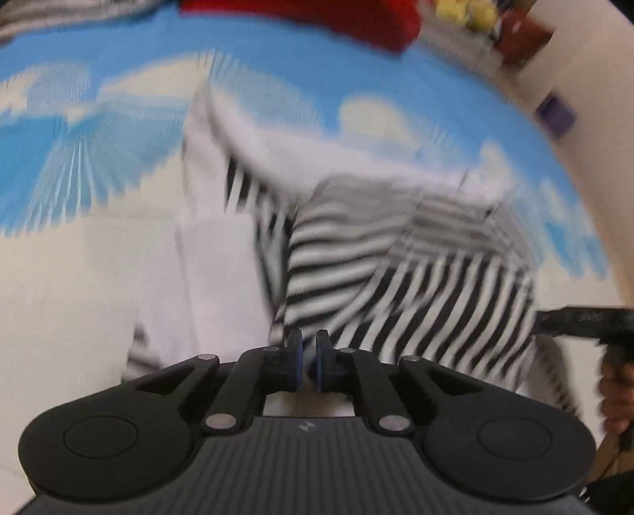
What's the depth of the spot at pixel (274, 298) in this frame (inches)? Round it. About 8 in
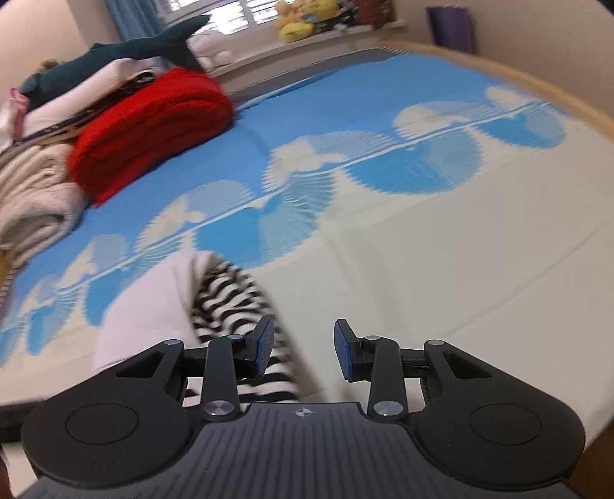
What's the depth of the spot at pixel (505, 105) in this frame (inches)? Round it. About 20 in
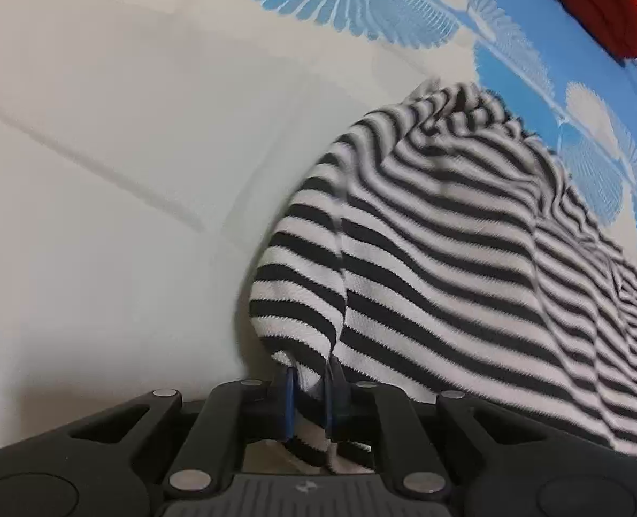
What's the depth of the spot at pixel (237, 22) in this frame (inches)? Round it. About 10 in
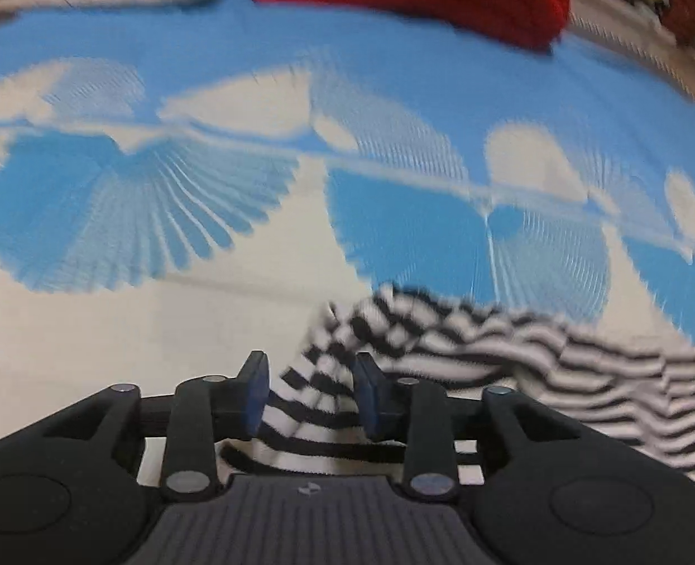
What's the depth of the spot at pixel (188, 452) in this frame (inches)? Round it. About 3 in
